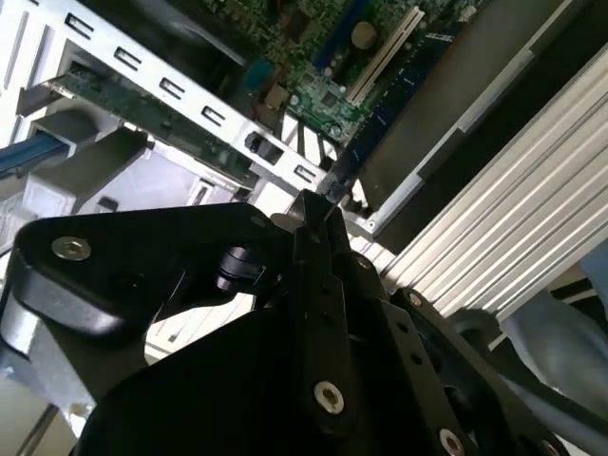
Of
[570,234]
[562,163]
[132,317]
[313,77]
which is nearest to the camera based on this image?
[132,317]

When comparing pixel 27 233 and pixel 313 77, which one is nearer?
pixel 27 233

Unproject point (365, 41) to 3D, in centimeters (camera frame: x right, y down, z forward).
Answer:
(5.0, -15.1, 30.3)

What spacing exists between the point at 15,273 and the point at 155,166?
0.319 meters

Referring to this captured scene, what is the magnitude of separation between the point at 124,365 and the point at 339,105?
1.001ft

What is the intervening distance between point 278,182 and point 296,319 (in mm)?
166

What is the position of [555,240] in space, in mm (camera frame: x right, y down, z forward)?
(285, 15, 421)

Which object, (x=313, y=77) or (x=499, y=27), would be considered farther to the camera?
(x=313, y=77)

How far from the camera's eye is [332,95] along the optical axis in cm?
32.8

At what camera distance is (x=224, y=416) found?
0.060m

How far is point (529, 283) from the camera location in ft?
1.483

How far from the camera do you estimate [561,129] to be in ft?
1.175

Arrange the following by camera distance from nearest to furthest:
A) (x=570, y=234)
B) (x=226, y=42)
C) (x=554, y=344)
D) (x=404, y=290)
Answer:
(x=404, y=290) → (x=226, y=42) → (x=570, y=234) → (x=554, y=344)

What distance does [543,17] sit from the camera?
8.74 inches

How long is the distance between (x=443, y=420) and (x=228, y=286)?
6.3 centimetres

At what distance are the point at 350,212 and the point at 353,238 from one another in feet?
0.661

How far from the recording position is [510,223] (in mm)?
408

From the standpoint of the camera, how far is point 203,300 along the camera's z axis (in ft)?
0.330

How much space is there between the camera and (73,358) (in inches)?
2.49

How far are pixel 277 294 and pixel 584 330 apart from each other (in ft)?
3.203

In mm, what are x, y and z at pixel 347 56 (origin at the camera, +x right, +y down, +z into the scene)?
(37, -143, 312)

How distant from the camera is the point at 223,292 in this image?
0.345 feet

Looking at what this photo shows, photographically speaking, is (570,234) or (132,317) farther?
(570,234)
